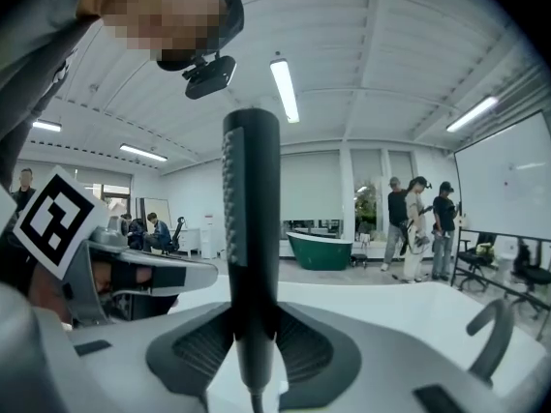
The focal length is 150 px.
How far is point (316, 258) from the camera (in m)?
2.486
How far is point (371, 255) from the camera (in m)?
2.664
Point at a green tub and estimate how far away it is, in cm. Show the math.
Location: (315, 253)
Endpoints: (292, 249), (349, 258)
Size in pixels = √((349 - 292)² + (258 - 249)²) = 58 px
Physical size ≈ 104.9 cm
Distance = focal length × physical size / size in pixels = 150 × 104.9 / 58 = 271.3 cm
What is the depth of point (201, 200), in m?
3.939
